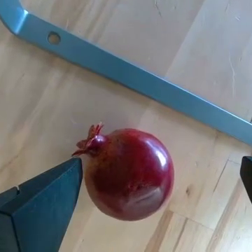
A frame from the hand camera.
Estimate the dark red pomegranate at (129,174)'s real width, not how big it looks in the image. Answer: 4.4 cm
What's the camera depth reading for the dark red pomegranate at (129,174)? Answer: 10.3 cm
